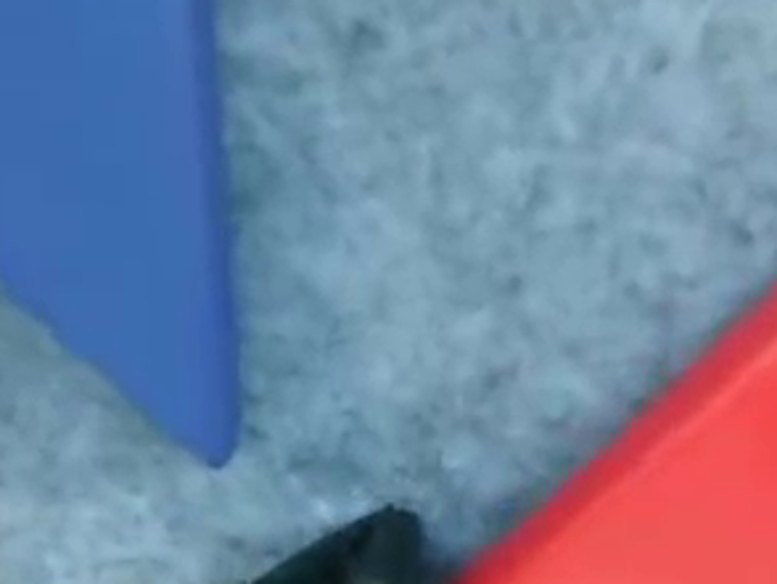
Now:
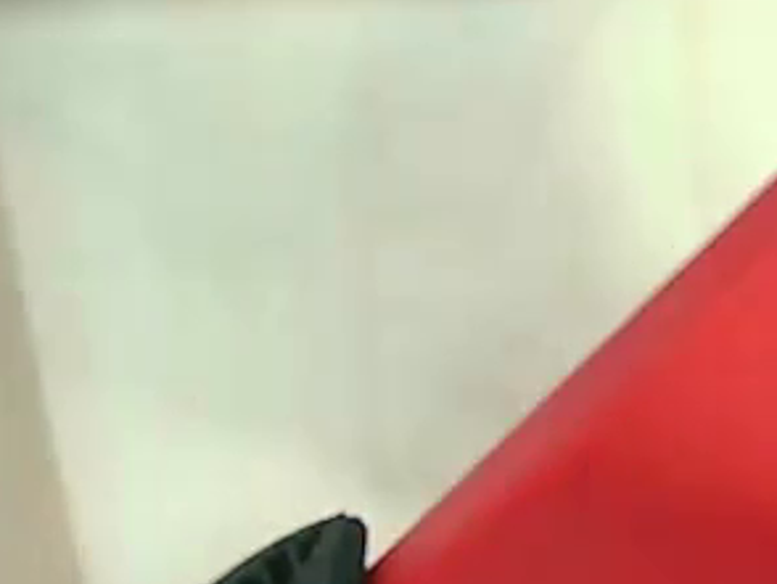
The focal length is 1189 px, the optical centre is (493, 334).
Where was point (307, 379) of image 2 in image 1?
out of view
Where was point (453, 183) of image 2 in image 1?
out of view
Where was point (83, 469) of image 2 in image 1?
out of view
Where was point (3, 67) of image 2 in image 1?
out of view
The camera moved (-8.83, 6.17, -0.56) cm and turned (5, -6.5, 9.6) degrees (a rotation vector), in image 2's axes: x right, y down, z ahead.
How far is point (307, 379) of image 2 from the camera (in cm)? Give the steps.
Match in image 1: out of view, so can't triangulate
Depth: about 13.6 cm
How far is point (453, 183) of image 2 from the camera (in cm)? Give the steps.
Match in image 1: out of view, so can't triangulate
Depth: about 12.8 cm
